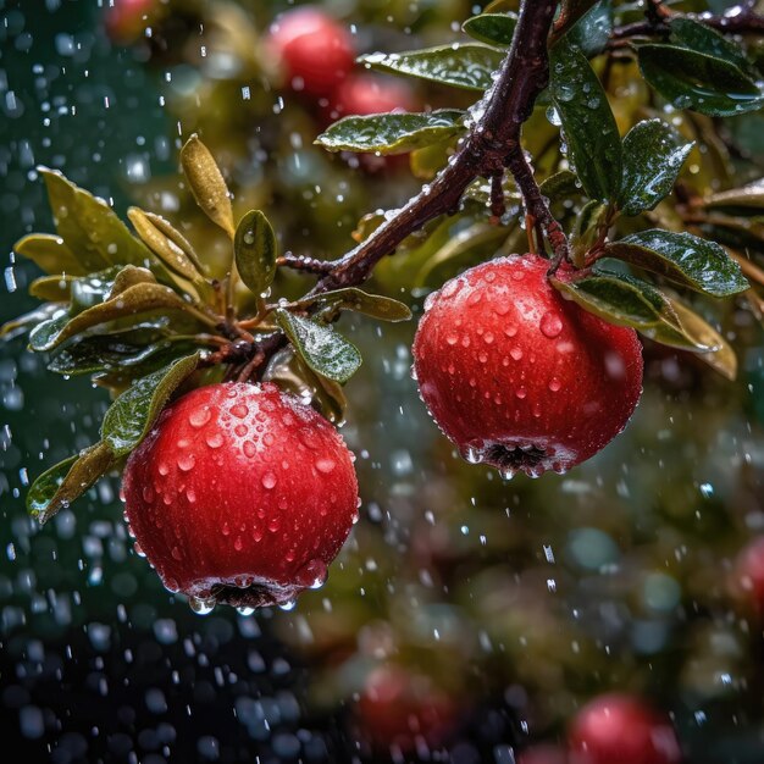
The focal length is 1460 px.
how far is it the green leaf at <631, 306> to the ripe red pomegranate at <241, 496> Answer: Taking depth into account, the green leaf at <631, 306> and the ripe red pomegranate at <241, 496> are 14.2 cm apart.
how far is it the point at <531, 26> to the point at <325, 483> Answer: Taking depth into account, the point at <531, 26> and the point at <325, 483> are 16.7 cm apart.
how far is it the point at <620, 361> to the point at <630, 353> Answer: Taking depth into account, the point at <620, 361> and the point at <630, 353> are 0.7 cm apart.
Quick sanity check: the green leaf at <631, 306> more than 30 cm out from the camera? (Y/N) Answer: Y
